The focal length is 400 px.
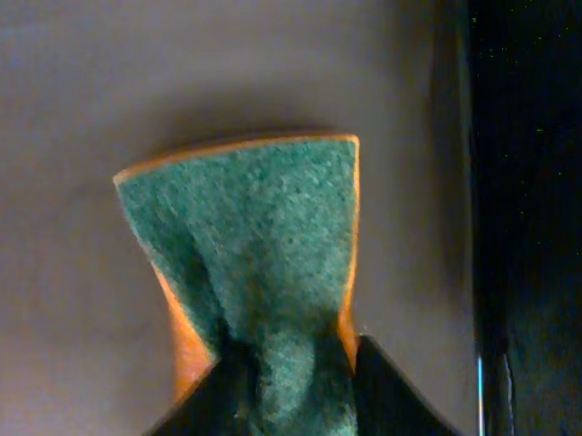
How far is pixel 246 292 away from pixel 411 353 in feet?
0.193

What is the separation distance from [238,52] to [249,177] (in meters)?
0.039

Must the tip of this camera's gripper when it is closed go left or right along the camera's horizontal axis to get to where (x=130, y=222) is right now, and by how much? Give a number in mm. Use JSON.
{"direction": "left", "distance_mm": 44}

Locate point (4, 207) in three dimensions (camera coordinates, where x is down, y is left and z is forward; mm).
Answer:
(-3, 78, 109)

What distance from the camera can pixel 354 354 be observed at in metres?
0.097

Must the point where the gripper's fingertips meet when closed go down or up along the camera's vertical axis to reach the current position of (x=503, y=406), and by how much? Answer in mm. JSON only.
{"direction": "down", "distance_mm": 23}

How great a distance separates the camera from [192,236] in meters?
0.097

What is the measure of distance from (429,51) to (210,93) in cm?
6.3

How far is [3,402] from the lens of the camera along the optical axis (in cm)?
11.4

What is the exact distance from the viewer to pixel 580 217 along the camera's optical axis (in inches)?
2.99

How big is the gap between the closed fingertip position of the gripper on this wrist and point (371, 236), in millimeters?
40

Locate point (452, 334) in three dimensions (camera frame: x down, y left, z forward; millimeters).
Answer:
(36, -50, 119)

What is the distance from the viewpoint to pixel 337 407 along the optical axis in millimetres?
95

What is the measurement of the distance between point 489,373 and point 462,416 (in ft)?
0.058

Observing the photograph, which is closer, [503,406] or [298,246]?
[298,246]

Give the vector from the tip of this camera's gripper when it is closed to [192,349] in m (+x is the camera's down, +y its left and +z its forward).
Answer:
(0.003, 0.030, 0.016)

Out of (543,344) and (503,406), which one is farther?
(503,406)

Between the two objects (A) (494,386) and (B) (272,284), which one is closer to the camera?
(B) (272,284)

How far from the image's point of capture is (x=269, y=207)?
3.64 inches

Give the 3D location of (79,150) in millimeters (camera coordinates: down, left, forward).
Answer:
(-18, 57, 108)

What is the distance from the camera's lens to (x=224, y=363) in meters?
0.079

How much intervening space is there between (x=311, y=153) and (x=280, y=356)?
50 mm

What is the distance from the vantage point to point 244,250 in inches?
3.70

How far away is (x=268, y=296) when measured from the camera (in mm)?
94

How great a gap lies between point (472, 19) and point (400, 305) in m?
0.084
